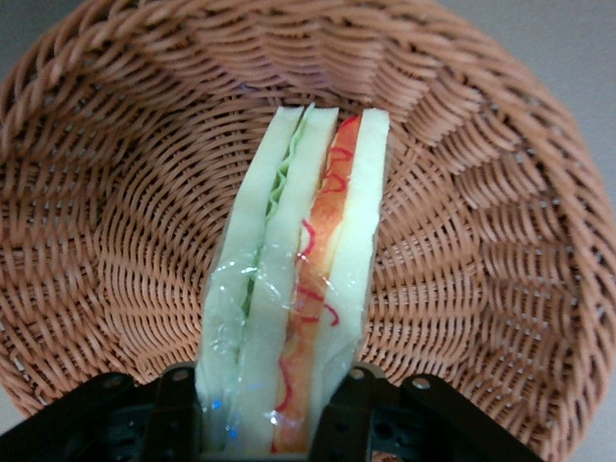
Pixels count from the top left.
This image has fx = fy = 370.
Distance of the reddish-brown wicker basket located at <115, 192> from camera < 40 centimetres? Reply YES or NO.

YES.

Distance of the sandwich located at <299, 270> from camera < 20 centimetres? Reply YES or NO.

YES.

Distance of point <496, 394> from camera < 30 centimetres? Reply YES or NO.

YES.

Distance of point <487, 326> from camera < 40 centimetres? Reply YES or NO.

YES.

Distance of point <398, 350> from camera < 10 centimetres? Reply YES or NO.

NO.

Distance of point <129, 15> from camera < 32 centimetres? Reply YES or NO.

YES.

